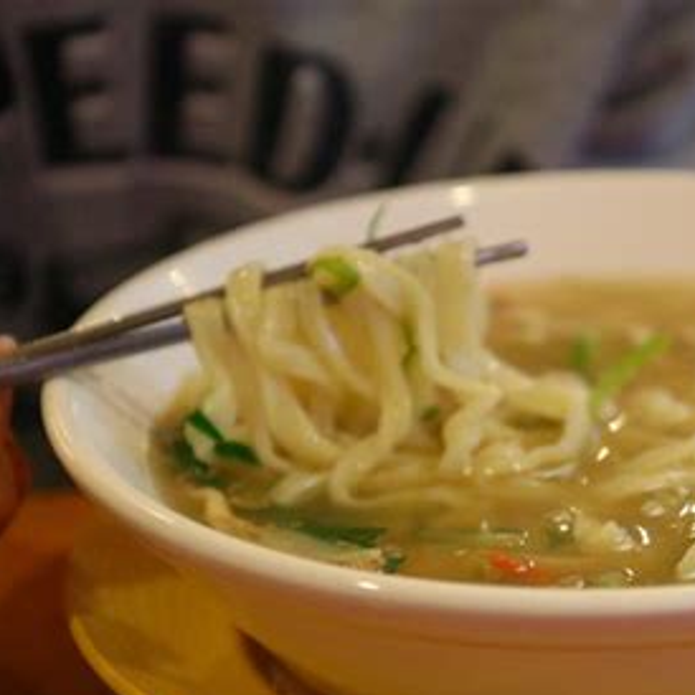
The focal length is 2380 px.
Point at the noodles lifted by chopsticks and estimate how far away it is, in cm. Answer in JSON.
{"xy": [376, 379], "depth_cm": 46.2}
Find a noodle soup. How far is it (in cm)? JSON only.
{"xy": [602, 424], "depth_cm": 46.8}
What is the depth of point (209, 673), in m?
0.400
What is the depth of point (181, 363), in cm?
47.3
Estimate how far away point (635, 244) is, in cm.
54.6
